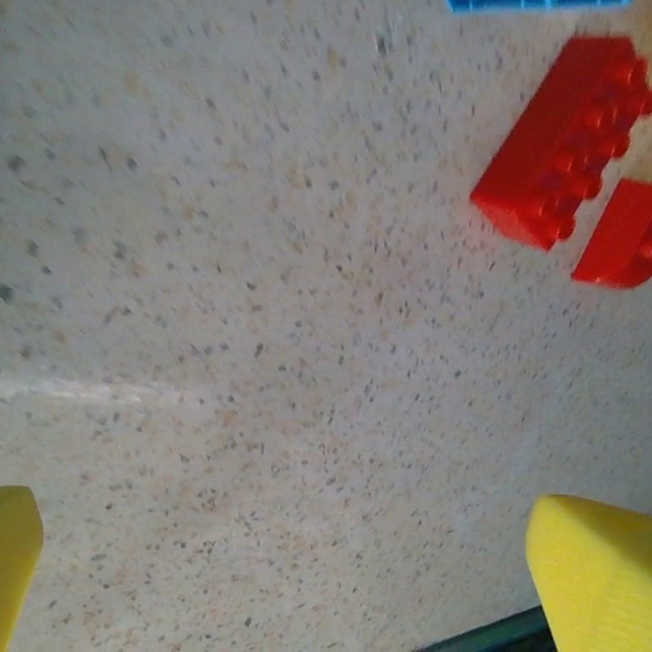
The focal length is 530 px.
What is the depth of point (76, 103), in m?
0.110
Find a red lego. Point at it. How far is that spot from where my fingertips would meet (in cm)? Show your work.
Where the fingertips would meet: at (281, 519), depth ≈ 9.3 cm
Red lego: at (592, 95), depth ≈ 16.4 cm
Forward = object depth - fingertip depth = 16.4 - 9.3 = 7.1 cm
Right of the fingertips ≈ 9.9 cm
Down from the fingertips ≈ -10.6 cm
Distance = √(forward² + right² + down²) = √(7.1² + 9.9² + (-10.6)²) = 16.1 cm
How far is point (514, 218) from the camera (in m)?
0.177
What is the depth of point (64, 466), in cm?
14.5
